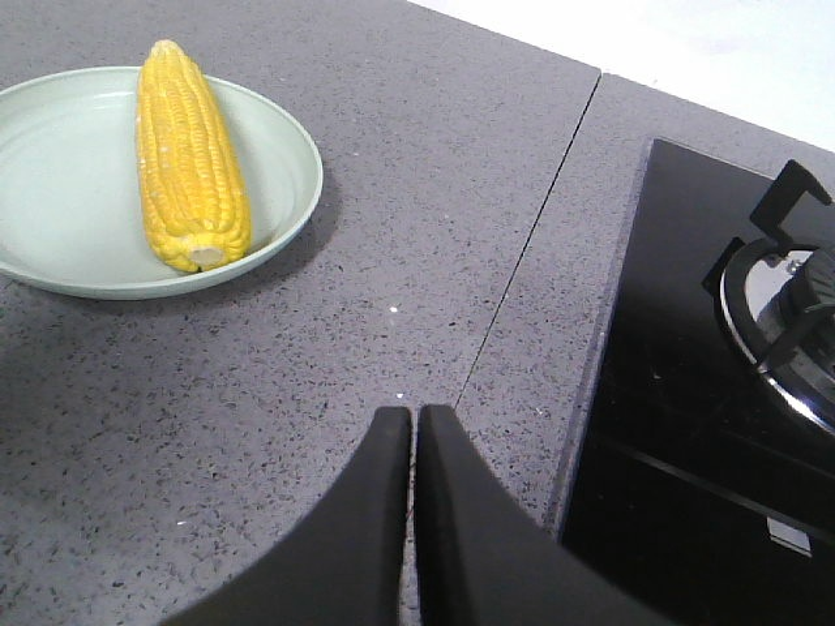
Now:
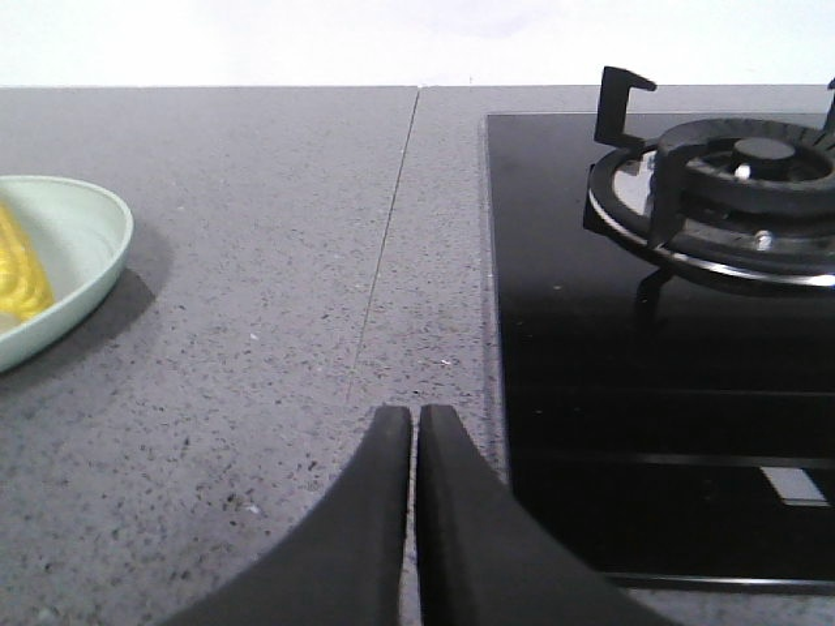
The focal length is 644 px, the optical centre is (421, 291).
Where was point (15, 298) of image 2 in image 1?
[226, 236]
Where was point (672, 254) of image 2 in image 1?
[767, 377]
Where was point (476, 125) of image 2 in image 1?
[642, 145]
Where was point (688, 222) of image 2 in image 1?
[799, 355]
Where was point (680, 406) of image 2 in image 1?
[715, 535]
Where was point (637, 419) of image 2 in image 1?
[676, 533]
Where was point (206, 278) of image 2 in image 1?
[364, 243]
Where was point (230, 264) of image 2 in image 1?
[386, 234]
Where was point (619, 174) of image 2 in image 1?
[757, 266]
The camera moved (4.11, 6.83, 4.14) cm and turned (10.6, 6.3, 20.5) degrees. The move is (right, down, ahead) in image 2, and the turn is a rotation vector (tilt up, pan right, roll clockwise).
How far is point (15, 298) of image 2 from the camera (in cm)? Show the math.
In image 1: (226, 236)
Lens distortion: small
Without the rotation = (226, 236) rotated by (-10.6, -6.3, -20.5) degrees = (159, 442)
Parallax in x = 159 - 15 = 144 px
Pixels from centre = 159 - 421 = -262 px
Depth = (focal length * move right - pixels from centre * move ahead) / parallax = (644 * 4.11 - (-262) * 4.14) / 144 = (2646.84 - (-1084.68)) / 144 = 3731.52 / 144 = 25.9 cm
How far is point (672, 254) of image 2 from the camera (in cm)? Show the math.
In image 1: (767, 377)
Lens distortion: small
Without the rotation = (767, 377) rotated by (-10.6, -6.3, -20.5) degrees = (717, 379)
Parallax in y = 379 - 254 = 125 px
Pixels from centre = 379 - 291 = 88 px
Depth = (focal length * move down - pixels from centre * move ahead) / parallax = (644 * 6.83 - 88 * 4.14) / 125 = (4398.52 - 364.32) / 125 = 4034.2 / 125 = 32.3 cm
